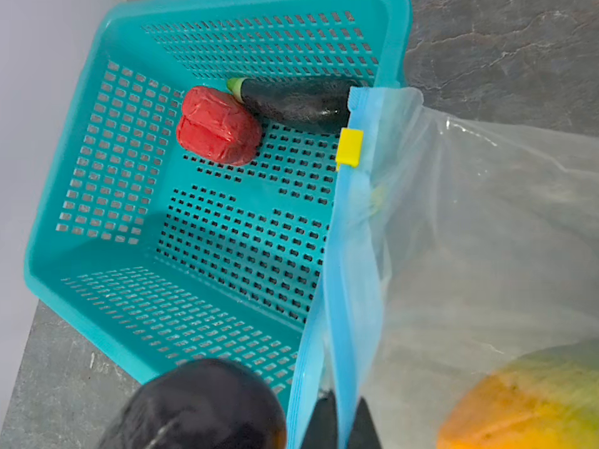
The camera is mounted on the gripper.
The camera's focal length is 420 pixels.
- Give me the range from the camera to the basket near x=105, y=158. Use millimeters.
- approx. 440 millimeters
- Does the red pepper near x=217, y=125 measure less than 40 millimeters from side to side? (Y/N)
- N
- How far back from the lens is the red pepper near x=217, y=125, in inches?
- approx. 15.0 inches
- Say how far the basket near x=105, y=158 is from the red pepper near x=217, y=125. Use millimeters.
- approx. 150 millimeters
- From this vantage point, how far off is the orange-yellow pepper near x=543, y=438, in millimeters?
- approx. 201 millimeters
